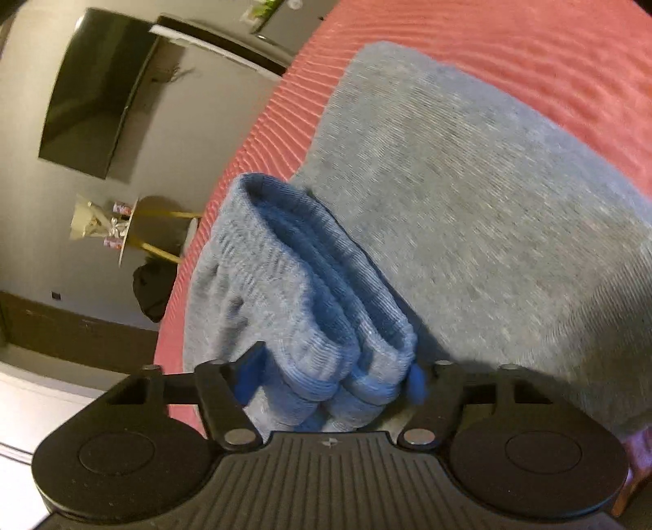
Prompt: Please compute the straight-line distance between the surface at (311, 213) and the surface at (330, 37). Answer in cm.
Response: It comes to 32.2 cm.

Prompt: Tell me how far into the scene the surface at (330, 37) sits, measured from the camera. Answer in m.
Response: Depth: 0.320 m.

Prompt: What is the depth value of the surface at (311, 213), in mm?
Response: Its depth is about 177 mm.

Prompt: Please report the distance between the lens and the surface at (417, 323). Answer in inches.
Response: I'd say 5.4 in.

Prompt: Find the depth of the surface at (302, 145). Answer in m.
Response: It's roughly 0.288 m from the lens.

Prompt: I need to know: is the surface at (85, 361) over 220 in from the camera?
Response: no

